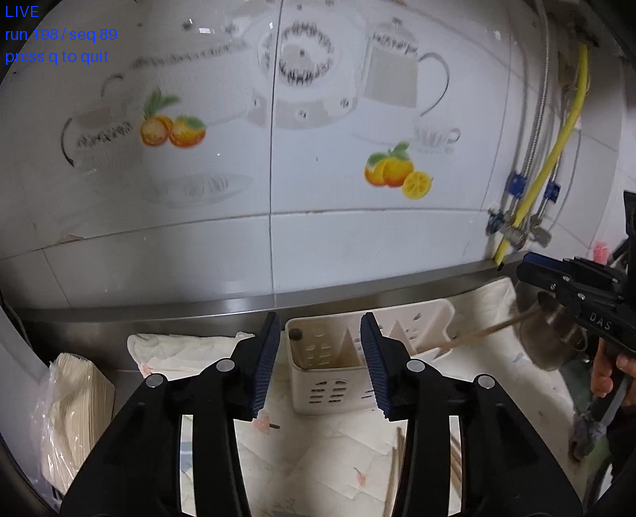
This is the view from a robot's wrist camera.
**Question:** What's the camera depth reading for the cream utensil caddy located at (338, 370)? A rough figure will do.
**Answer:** 19 cm

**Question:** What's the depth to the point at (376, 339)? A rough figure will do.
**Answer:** 10 cm

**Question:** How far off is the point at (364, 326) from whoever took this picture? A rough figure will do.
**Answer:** 11 cm

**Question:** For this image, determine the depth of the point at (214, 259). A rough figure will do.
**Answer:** 26 cm

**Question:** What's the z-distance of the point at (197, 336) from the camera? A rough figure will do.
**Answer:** 26 cm

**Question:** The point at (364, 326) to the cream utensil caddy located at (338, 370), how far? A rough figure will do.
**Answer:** 10 cm

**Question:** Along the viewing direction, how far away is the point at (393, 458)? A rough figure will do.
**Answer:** 22 cm

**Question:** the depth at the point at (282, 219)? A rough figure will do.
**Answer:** 25 cm

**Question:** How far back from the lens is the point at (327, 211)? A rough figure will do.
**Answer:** 26 cm

